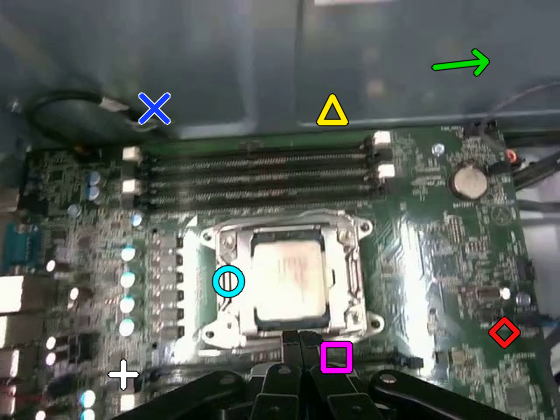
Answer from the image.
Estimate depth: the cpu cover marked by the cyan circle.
Around 7.8 inches
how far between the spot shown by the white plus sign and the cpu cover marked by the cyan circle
Around 3.1 inches
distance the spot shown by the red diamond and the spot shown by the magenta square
Around 3.9 inches
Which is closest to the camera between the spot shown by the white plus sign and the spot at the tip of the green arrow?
The spot at the tip of the green arrow
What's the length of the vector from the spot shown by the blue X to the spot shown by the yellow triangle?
Around 3.9 inches
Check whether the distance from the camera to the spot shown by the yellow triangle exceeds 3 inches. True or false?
True
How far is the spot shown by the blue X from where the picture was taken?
Around 7.5 inches
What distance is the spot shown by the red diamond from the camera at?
Around 7.7 inches
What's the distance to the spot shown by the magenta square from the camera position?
Around 7.6 inches
